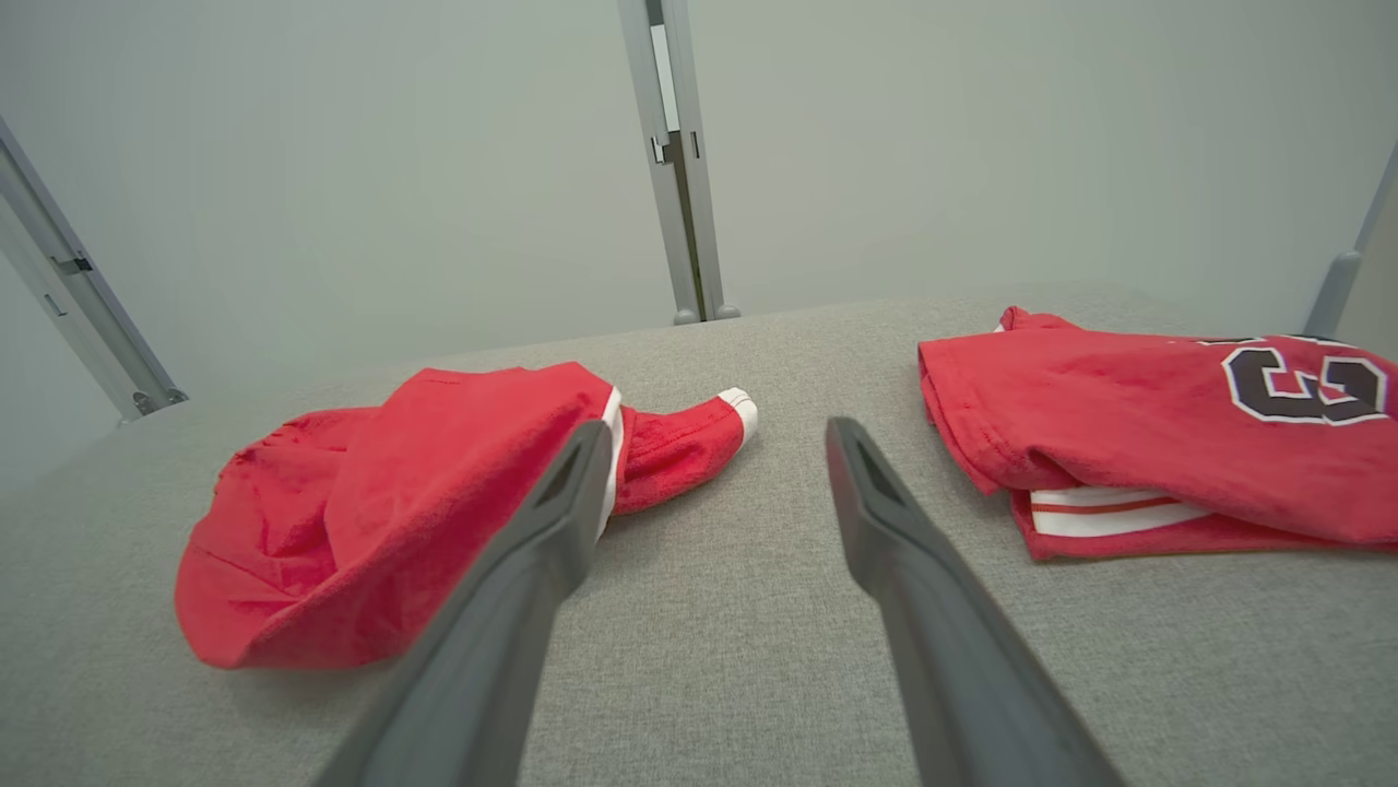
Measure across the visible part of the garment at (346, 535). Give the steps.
True span ≈ 20.1 cm
Edges: (182, 628), (611, 387)
Span in pixels = √((611 − 182)² + (628 − 387)²) = 492 px
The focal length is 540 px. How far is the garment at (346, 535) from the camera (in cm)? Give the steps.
Distance from the camera = focal length × true span / span in pixels = 540 × 20.1 / 492 = 22.1 cm
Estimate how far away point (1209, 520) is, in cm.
22.3
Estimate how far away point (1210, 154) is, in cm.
72.8
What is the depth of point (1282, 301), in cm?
82.5
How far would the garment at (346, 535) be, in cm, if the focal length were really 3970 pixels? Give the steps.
Distance from the camera = focal length × true span / span in pixels = 3970 × 20.1 / 492 = 162.2 cm
